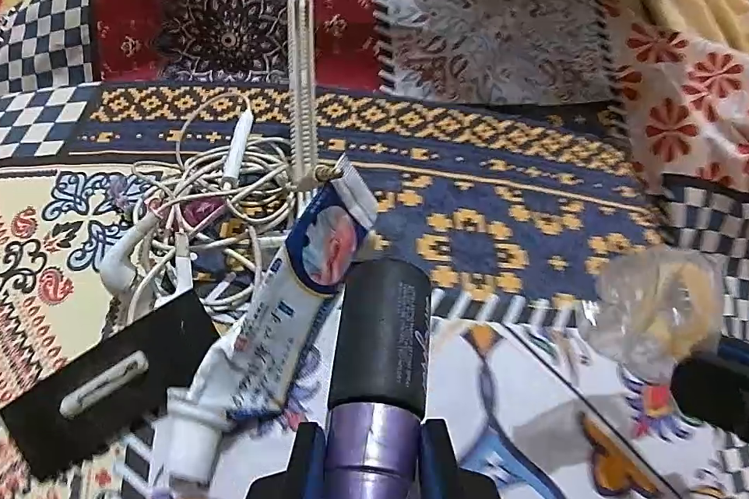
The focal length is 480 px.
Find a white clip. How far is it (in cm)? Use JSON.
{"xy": [101, 384], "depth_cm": 11.8}
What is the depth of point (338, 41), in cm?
26.7
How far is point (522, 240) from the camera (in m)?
0.182
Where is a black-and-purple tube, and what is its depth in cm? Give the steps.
Position in the image: (378, 391)
Endpoints: (328, 421), (419, 427)
Size in pixels = √((419 − 328)² + (427 − 421)²) = 91 px
True size ≈ 2.2 cm
Distance from the camera = focal length × true size / size in pixels = 480 × 2.2 / 91 = 11.6 cm
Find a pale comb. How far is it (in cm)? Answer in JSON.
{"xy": [301, 88], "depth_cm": 15.6}
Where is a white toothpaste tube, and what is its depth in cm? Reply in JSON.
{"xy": [288, 314], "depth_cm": 13.6}
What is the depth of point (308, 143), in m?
0.160
